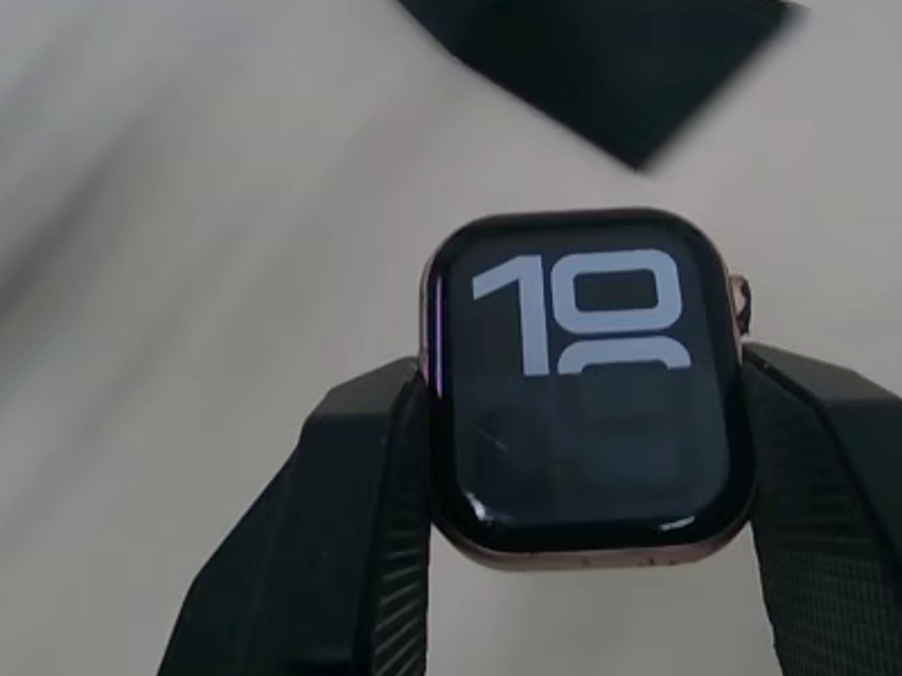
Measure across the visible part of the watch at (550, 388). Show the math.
True span ≈ 3.2 cm
Edges: (432, 392), (741, 384)
Apparent span = √((741 − 432)² + (392 − 384)²) = 309 px
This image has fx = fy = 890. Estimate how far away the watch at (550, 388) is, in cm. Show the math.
Distance from the camera = focal length × true span / apparent span = 890 × 3.2 / 309 = 9.2 cm
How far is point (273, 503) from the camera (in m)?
0.069
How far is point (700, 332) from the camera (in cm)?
9.4
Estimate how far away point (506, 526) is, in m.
0.087
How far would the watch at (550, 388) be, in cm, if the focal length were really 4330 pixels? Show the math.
Distance from the camera = focal length × true span / apparent span = 4330 × 3.2 / 309 = 44.8 cm
